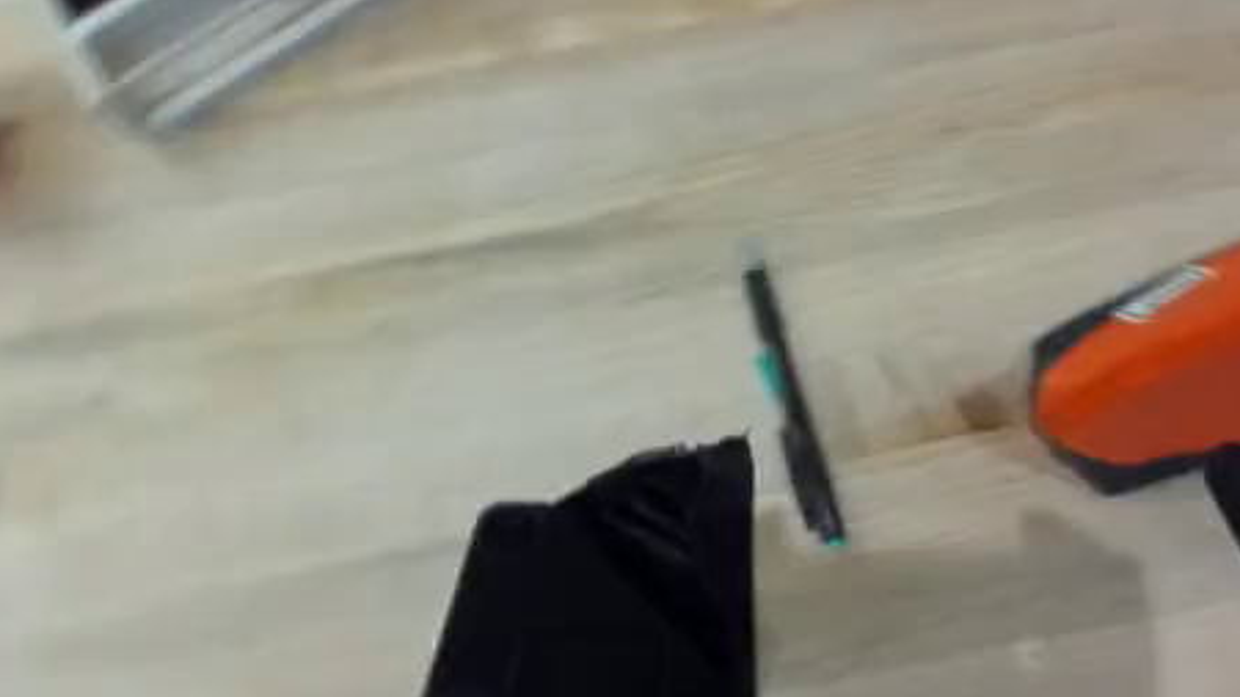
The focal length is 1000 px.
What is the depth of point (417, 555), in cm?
44.7
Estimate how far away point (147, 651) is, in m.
0.44
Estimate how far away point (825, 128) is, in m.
0.48
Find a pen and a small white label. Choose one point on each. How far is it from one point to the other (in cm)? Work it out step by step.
Pen: pixel (808, 475), depth ≈ 43.8 cm
Small white label: pixel (1169, 287), depth ≈ 41.3 cm
Gap in the image plane ≈ 16.7 cm
Depth gap = 43.8 - 41.3 = 2.5 cm
Total distance = √(gap in the image plane² + depth gap²) = √(16.7² + 2.5²) = 16.9 cm
